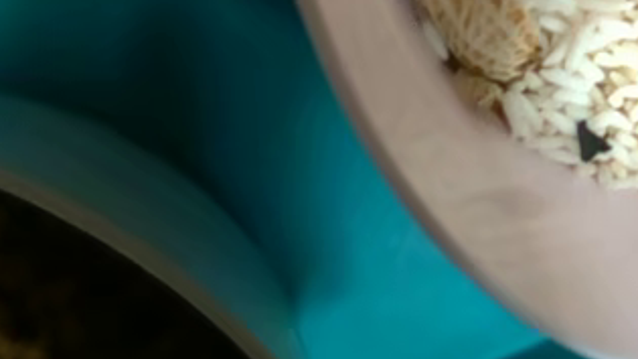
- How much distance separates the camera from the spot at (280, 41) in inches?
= 3.8
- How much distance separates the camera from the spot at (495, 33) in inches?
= 3.2
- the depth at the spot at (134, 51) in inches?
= 3.8
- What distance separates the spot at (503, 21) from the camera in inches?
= 3.2
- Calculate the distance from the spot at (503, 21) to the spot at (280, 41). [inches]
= 1.3
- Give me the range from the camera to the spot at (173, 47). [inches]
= 3.8
